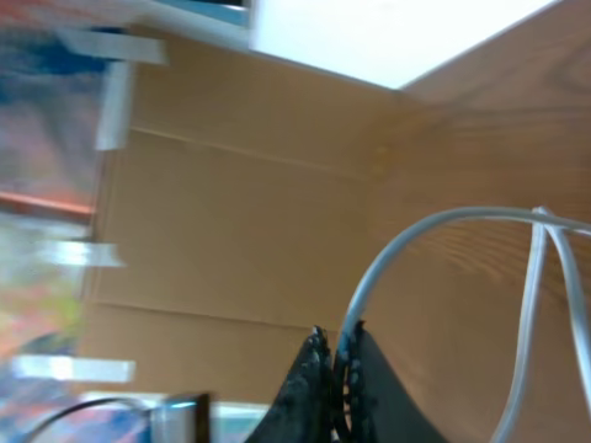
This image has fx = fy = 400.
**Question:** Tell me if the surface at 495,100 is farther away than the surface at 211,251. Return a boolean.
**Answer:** false

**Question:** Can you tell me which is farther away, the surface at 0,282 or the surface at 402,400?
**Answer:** surface at 0,282

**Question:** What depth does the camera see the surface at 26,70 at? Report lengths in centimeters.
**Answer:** 81.7

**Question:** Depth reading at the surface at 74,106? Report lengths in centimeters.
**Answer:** 83.8

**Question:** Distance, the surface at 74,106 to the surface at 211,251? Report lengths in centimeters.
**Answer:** 40.5

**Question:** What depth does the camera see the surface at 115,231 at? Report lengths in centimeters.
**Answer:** 87.6

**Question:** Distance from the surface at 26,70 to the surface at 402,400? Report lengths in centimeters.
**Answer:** 98.7

